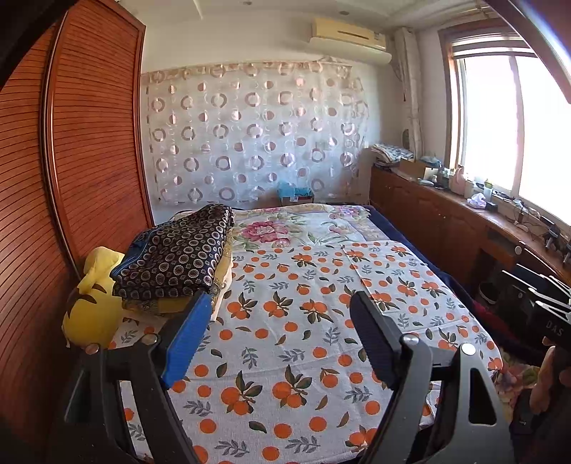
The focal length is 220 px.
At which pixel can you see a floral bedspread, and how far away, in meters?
(271, 228), 1.242 meters

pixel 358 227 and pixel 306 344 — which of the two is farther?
pixel 358 227

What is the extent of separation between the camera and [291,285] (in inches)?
16.27

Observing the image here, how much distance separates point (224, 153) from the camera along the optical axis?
1924mm

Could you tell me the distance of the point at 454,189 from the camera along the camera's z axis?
132.7cm

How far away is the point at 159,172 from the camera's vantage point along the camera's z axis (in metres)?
1.91

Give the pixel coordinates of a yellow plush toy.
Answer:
(92, 303)

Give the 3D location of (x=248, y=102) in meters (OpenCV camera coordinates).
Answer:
(-0.297, -1.260, 1.725)

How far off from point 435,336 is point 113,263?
83.6 cm

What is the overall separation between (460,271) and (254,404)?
60.47 inches

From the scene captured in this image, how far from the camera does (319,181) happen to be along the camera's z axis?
84.56 inches

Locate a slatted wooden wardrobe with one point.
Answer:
[89,142]

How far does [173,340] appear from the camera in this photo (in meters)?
0.07

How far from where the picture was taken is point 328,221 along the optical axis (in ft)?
4.40

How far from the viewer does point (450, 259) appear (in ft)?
3.94

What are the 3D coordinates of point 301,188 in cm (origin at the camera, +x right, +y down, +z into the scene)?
(19.9, -50.0, 211.4)

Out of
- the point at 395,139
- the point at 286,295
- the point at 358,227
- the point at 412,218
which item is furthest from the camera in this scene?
the point at 395,139

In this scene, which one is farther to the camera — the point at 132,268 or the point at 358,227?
the point at 358,227

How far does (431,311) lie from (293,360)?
27.4 cm

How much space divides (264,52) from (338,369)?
91.15 inches
